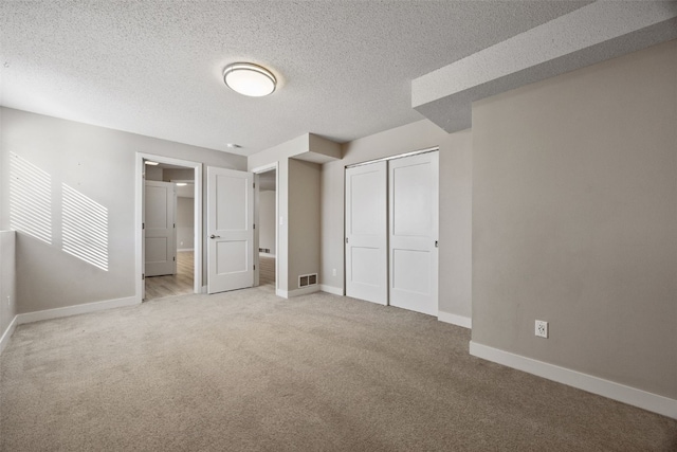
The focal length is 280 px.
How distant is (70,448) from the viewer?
4.65 ft

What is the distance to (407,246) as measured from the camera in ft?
12.6

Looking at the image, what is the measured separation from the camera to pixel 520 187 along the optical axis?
2.28 meters

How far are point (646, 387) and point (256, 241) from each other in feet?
16.8

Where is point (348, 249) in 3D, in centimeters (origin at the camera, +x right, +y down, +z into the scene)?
(16, 38, 458)

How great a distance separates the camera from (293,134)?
4234 mm

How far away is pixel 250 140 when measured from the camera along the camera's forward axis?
175 inches

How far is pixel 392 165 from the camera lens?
13.1 ft

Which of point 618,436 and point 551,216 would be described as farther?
point 551,216

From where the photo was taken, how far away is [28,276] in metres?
3.33

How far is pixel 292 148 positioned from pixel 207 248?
7.23 feet

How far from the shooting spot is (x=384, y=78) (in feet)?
8.59

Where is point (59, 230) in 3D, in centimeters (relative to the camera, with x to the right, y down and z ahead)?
(-352, 5, 354)

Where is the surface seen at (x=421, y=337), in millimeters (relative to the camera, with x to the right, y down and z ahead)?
(857, 1146, 2900)

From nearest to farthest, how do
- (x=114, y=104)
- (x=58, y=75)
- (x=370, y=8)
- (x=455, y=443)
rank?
(x=455, y=443) → (x=370, y=8) → (x=58, y=75) → (x=114, y=104)

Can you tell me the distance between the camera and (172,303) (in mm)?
4133

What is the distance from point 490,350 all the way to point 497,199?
1291mm

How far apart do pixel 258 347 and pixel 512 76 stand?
311 centimetres

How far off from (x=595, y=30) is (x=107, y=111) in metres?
4.63

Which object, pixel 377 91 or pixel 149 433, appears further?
pixel 377 91

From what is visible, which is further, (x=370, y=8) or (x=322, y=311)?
(x=322, y=311)

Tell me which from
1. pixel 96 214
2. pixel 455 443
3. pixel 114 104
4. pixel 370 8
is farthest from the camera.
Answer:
pixel 96 214

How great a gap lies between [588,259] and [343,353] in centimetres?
201
